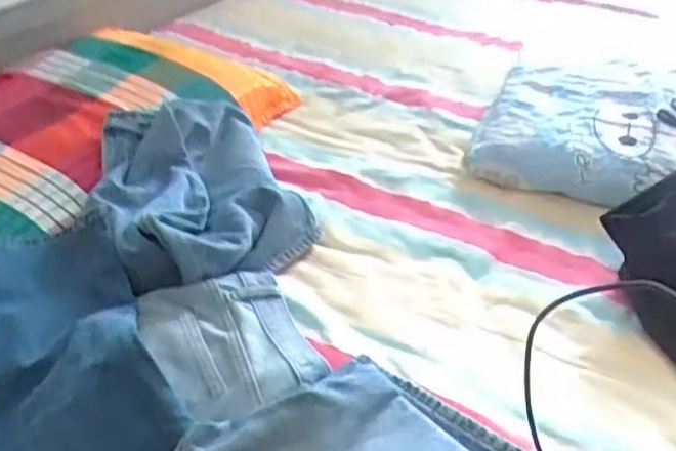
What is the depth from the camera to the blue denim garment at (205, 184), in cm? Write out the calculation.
Edge pixels: (91, 199), (303, 199)
True size across the view ≈ 26.9 cm
Size in the image = 303 − 91 = 212 px
Focal length ≈ 690 px
Distance = focal length × true size / size in the image = 690 × 26.9 / 212 = 87.6 cm
